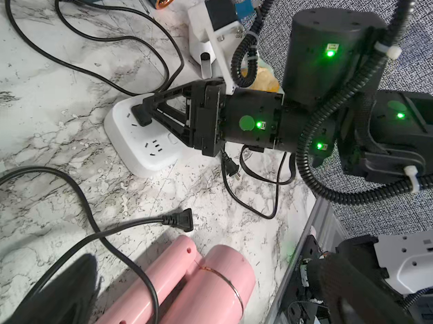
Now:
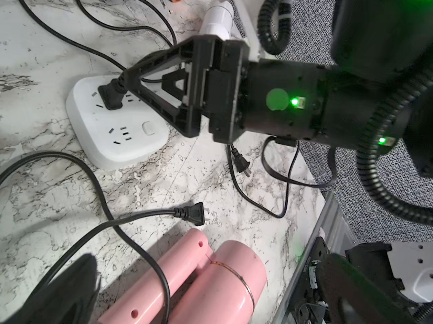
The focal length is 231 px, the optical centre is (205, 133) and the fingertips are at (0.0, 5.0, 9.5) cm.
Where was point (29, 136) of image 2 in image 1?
[11, 152]
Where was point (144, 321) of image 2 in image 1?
out of view
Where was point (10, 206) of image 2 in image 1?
out of view
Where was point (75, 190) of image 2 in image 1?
[61, 203]
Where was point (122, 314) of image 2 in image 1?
out of view
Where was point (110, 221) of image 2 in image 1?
[96, 233]
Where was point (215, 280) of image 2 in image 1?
[204, 286]
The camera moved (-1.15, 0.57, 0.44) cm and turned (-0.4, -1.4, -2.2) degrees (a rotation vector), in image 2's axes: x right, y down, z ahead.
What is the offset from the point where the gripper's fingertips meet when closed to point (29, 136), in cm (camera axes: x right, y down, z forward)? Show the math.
Match in image 1: (11, 152)
Lens distortion: small
Without the rotation = (11, 152) rotated by (0.4, 1.4, 2.2) degrees = (20, 143)
Disparity in x = 20 - 29 = -9 px, too small to triangulate
Estimated depth ~ 21.4 cm
Right of the camera = (x - centre x) * depth / focal length = (29 - 205) * 21.4 / 231 = -16.3 cm
Down from the camera = (y - centre y) * depth / focal length = (136 - 133) * 21.4 / 231 = 0.3 cm
Offset = (right, down, depth) - fingertips = (-16.3, 0.3, 21.4) - (0.0, 5.0, 9.5) = (-16.3, -4.7, 11.9) cm
Between the fingers? no
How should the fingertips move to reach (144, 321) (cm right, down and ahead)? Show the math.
Match in image 1: out of view, so can't triangulate
Estimated depth ~ 19.2 cm
Right of the camera ~ -5.1 cm
Down from the camera ~ 14.7 cm
Offset = (right, down, depth) - fingertips = (-5.1, 14.7, 19.2) - (0.0, 5.0, 9.5) = (-5.1, 9.7, 9.7) cm
Between the fingers? no
